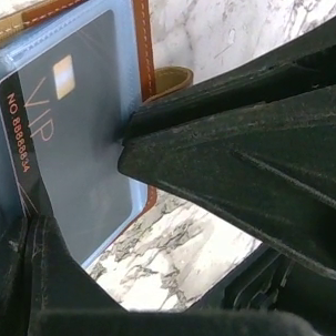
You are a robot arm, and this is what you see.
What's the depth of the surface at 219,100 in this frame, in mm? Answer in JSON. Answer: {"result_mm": 166}
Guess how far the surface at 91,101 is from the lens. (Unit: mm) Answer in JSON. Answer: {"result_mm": 153}
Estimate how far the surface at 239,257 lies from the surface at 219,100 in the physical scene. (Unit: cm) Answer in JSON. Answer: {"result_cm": 21.3}
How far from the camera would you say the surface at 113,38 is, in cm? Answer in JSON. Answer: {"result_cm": 15.6}
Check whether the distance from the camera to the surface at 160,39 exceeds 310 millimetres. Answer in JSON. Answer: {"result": false}
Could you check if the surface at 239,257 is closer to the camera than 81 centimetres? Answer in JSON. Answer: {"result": true}
